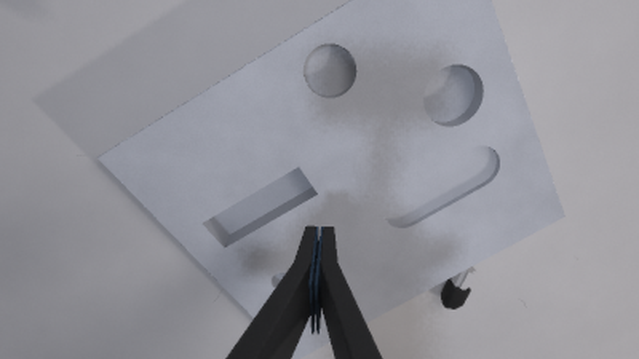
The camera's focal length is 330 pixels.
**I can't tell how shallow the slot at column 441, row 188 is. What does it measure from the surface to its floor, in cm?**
0.4

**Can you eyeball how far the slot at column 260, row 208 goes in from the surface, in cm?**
1.3

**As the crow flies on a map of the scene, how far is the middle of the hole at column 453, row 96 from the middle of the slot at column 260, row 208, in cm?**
12.3

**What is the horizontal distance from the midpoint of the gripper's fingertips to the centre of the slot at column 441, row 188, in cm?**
7.4

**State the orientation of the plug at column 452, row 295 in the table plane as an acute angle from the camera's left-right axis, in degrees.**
74

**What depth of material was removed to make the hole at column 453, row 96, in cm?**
1.0

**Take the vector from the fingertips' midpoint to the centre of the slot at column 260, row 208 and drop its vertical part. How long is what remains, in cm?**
3.2

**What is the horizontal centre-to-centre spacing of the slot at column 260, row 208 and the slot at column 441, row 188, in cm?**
10.6

